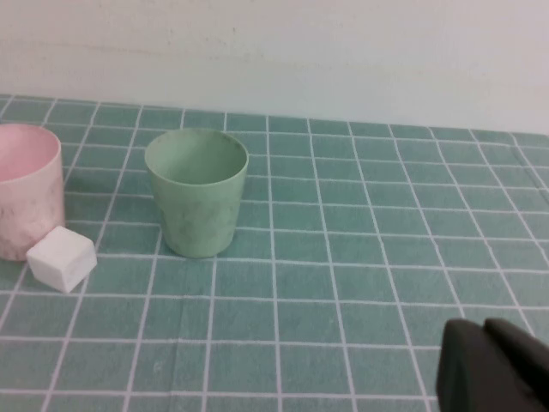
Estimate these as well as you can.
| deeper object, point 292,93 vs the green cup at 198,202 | Point 292,93. |
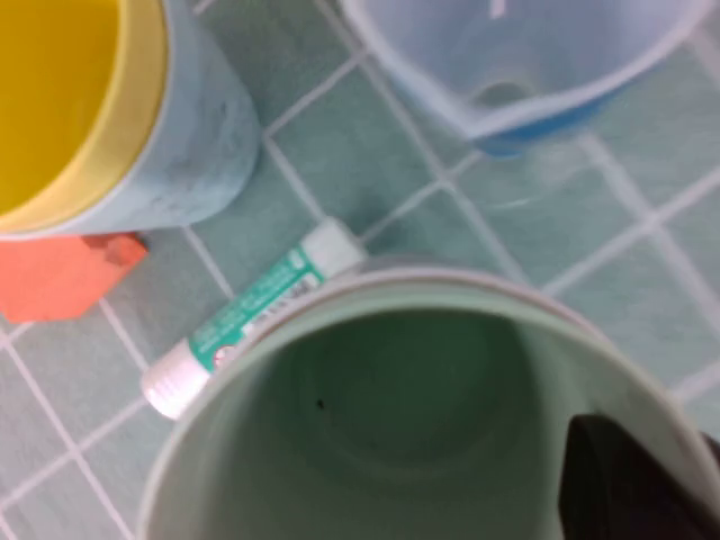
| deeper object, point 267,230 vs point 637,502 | Point 267,230. |
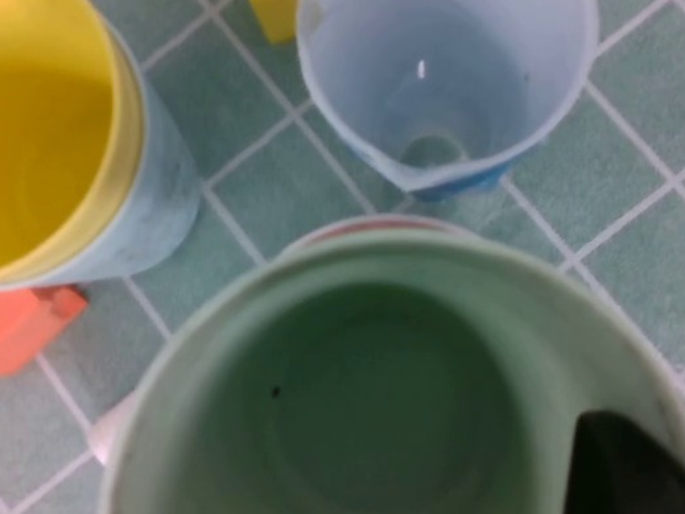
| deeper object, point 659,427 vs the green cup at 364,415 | The green cup at 364,415. |
